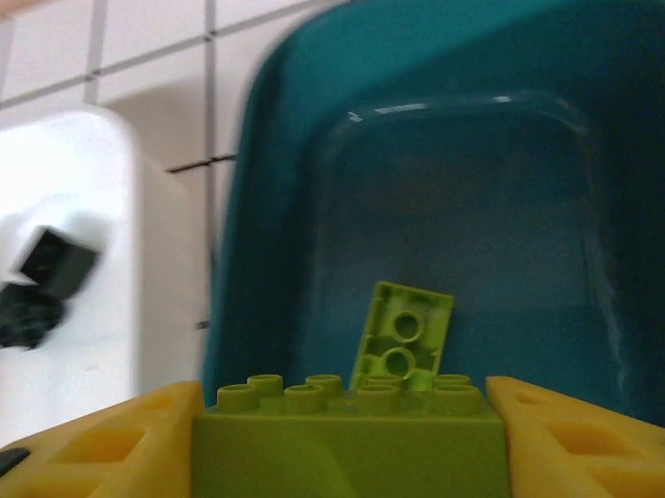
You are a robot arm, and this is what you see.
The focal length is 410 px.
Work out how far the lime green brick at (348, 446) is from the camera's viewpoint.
7.5cm
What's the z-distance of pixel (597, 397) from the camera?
16.0cm
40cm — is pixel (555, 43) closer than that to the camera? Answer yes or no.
yes
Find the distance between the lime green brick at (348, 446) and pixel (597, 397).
13.4cm
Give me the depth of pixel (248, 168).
16.6cm
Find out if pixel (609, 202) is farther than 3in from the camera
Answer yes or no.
yes
